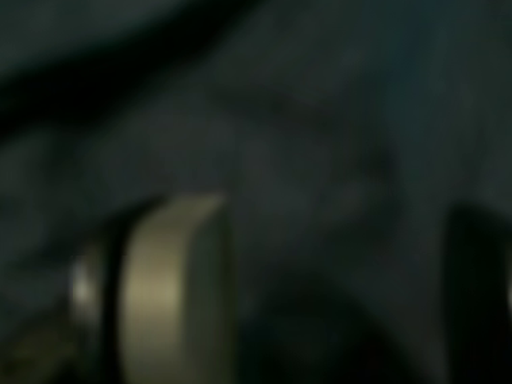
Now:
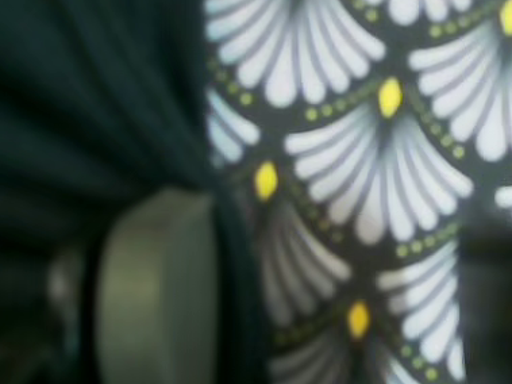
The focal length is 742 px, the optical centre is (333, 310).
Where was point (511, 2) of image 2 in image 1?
out of view
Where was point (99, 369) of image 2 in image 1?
on the gripper
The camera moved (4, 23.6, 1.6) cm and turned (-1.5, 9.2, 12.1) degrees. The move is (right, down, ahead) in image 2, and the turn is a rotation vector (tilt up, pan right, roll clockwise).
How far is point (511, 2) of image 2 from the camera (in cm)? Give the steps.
Match in image 1: out of view, so can't triangulate
Estimated depth ≈ 13.7 cm
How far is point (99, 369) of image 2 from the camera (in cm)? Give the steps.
Match in image 1: it moves with the camera, so can't triangulate
Estimated depth ≈ 8.4 cm
